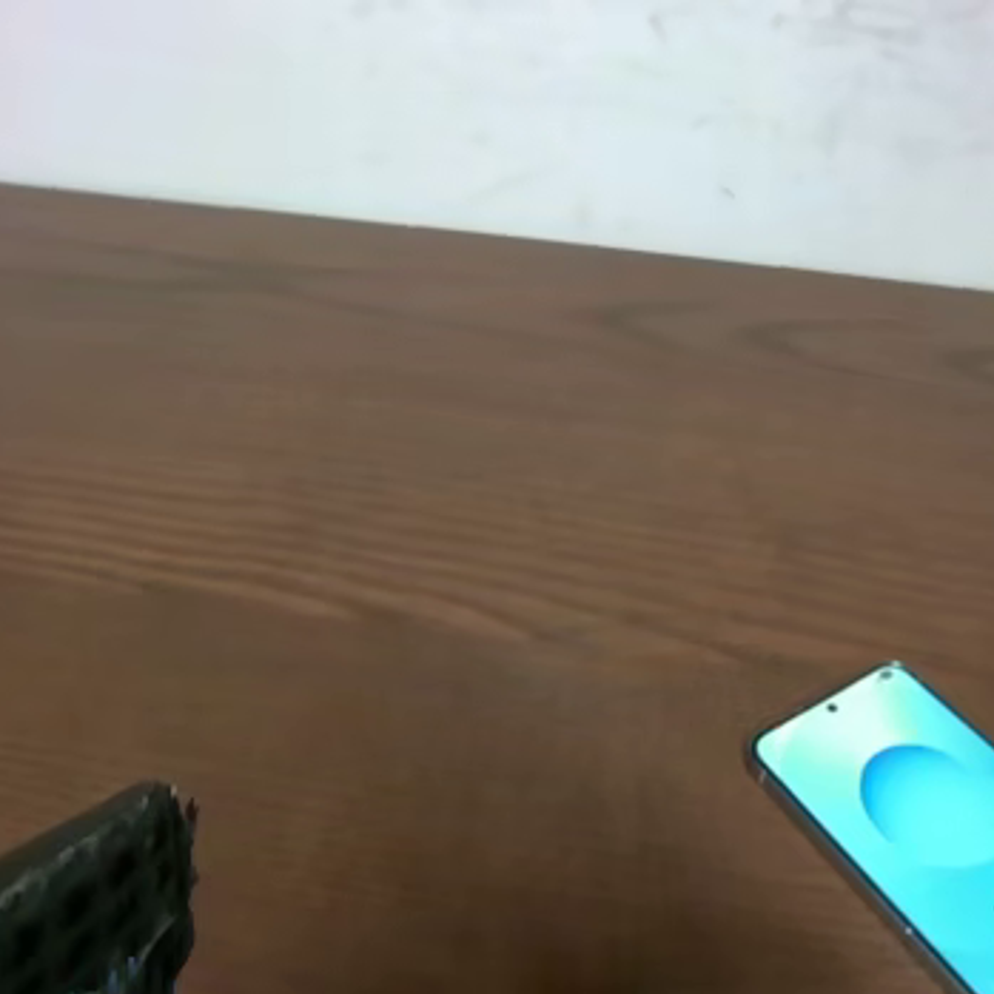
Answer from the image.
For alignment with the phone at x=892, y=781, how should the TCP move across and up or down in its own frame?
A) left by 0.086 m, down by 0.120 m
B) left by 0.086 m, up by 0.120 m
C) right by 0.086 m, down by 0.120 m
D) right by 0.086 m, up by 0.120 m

C

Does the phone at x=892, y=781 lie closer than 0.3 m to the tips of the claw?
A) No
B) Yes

B

